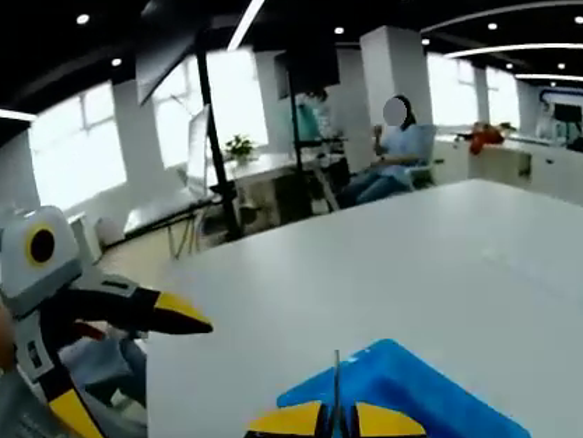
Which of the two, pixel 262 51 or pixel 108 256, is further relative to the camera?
pixel 262 51

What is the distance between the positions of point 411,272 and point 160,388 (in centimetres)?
41.7

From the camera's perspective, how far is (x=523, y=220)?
1.868ft

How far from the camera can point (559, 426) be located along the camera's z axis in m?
0.129

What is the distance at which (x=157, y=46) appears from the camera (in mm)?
731

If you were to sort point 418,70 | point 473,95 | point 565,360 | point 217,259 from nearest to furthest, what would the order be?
point 565,360
point 217,259
point 418,70
point 473,95

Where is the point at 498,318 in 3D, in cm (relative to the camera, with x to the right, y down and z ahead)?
(26.4, 12.2, 29.6)

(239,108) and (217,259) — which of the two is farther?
(239,108)

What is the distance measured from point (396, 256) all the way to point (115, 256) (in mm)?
3911

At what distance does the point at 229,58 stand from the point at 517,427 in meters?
4.644

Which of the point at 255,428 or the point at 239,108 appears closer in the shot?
the point at 255,428

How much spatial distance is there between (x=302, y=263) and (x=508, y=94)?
6798 millimetres

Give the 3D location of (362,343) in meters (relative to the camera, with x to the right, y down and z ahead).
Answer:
(0.082, 0.147, 0.320)

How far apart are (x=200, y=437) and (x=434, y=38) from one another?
5.337 meters

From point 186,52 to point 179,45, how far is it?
0.049m

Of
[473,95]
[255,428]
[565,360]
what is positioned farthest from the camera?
[473,95]

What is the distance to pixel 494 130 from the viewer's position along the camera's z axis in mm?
2474

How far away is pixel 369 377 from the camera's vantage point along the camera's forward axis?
241mm

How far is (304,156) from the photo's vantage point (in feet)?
7.500

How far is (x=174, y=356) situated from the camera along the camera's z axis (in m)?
0.357

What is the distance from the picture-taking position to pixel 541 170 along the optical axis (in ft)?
6.005

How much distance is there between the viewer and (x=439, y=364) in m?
0.258

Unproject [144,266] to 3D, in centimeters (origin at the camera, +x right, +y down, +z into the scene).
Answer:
(-158.7, 45.1, 286.5)
